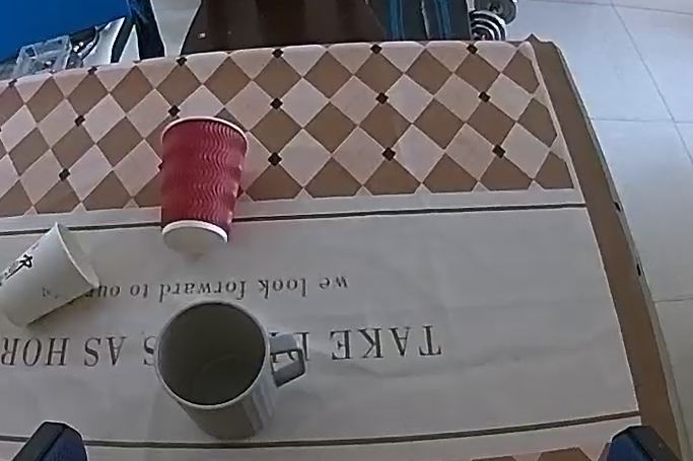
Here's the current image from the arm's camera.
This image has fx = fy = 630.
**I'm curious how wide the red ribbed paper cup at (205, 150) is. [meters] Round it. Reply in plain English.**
I'd put it at 0.08 metres.

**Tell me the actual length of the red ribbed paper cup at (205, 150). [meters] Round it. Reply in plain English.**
Roughly 0.13 metres.

